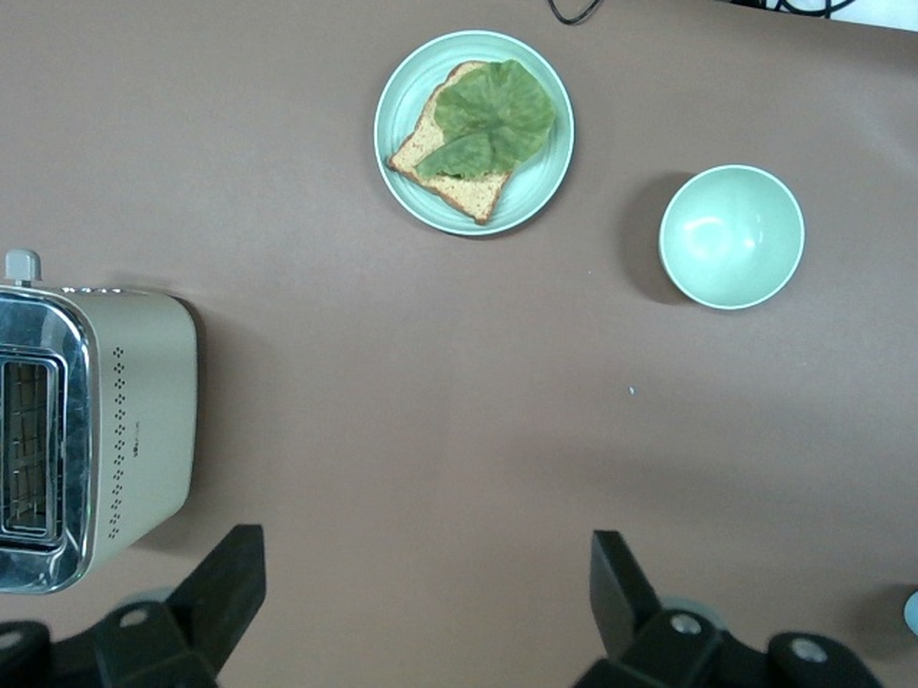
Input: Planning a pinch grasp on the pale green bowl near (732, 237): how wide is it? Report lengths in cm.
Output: 13.2
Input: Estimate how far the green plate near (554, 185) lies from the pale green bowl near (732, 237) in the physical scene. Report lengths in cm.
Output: 18.7
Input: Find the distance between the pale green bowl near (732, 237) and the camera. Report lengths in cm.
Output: 55.8
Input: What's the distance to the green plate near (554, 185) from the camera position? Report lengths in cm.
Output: 55.7
